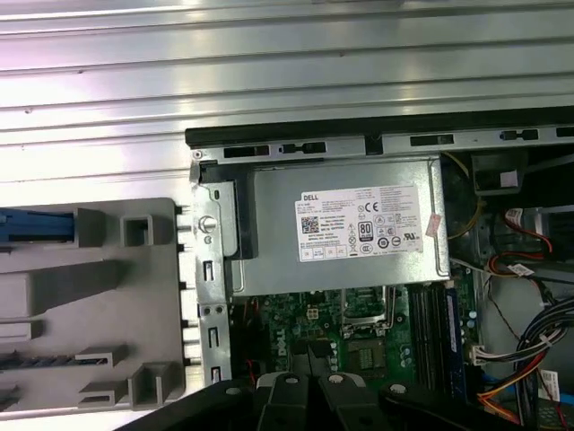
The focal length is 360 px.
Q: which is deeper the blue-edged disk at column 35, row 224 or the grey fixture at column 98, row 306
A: It would be the grey fixture.
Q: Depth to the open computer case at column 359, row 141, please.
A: The camera is 21.3 cm from the open computer case at column 359, row 141.
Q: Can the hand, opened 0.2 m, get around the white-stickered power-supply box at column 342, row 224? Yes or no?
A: Yes.
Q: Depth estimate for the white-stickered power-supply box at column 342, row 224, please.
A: Somewhere near 22.0 cm.
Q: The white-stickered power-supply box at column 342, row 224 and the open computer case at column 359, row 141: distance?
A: roughly 5.1 cm
